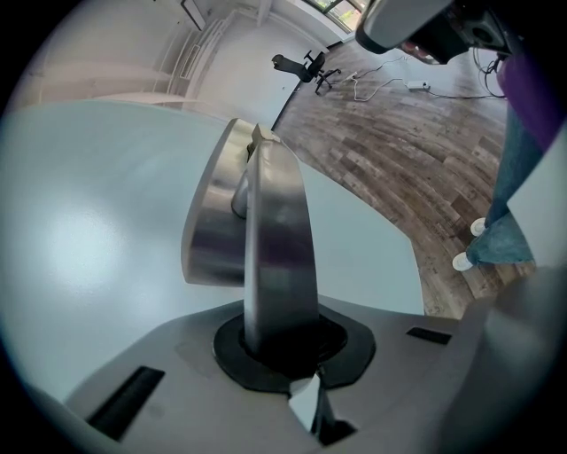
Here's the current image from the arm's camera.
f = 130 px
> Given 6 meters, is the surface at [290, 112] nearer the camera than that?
Yes.
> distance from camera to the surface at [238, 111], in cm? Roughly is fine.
297 centimeters.
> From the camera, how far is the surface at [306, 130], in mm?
2028 millimeters.
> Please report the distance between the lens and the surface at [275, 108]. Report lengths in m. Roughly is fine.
3.11 meters.
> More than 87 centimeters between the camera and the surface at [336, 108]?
Yes.
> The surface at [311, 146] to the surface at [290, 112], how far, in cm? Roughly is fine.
218 centimeters.
